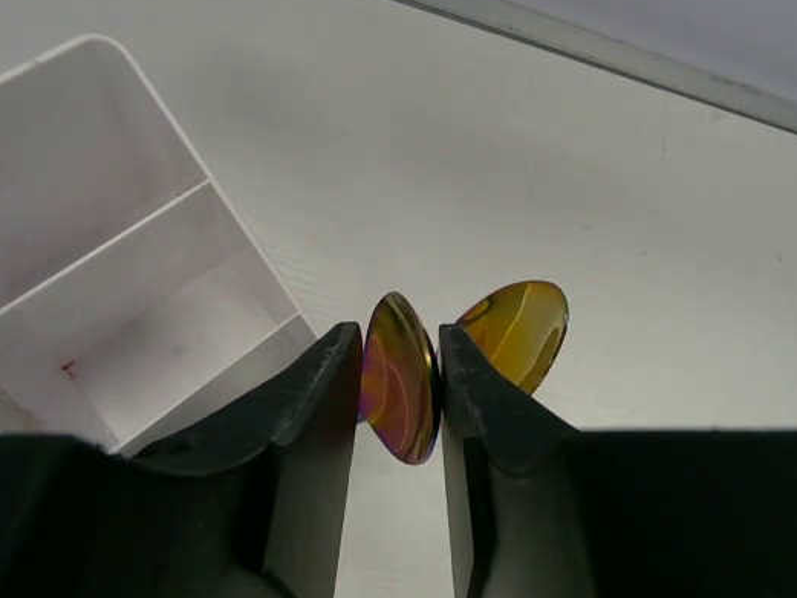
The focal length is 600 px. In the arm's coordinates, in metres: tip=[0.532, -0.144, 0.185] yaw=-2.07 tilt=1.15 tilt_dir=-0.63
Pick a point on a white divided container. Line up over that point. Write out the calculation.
White divided container: pixel (121, 274)
Where the gripper would land: (320, 377)
Offset right in the picture ≈ -0.080 m
Offset up in the picture ≈ 0.028 m
Picture right, in the arm's axes = (cos(yaw), sin(yaw)) = (cos(-2.07), sin(-2.07)) = (-0.479, -0.878)
Picture up, in the arm's axes = (-sin(yaw), cos(yaw)) = (0.878, -0.479)
Move = offset right × picture right + offset up × picture up = -0.080 × (-0.479, -0.878) + 0.028 × (0.878, -0.479) = (0.063, 0.057) m
Target = tip + move = (0.532, -0.144) + (0.063, 0.057) = (0.595, -0.087) m
Distance to move = √(0.063² + 0.057²) = 0.085 m
Lined up to begin with (within 0.02 m)? 0.085 ≥ 0.02, so no
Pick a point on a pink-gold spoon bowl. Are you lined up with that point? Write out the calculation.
Pink-gold spoon bowl: pixel (403, 380)
Where the gripper would land: (320, 377)
Offset right in the picture ≈ -0.001 m
Offset up in the picture ≈ -0.012 m
Picture right, in the arm's axes = (cos(yaw), sin(yaw)) = (cos(-2.07), sin(-2.07)) = (-0.479, -0.878)
Picture up, in the arm's axes = (-sin(yaw), cos(yaw)) = (0.878, -0.479)
Move = offset right × picture right + offset up × picture up = -0.001 × (-0.479, -0.878) + (-0.012) × (0.878, -0.479) = (-0.010, 0.007) m
Target = tip + move = (0.532, -0.144) + (-0.010, 0.007) = (0.522, -0.137) m
Distance to move = √((-0.010)² + 0.007²) = 0.012 m
Lined up (within 0.02 m)? 0.012 < 0.02, so yes
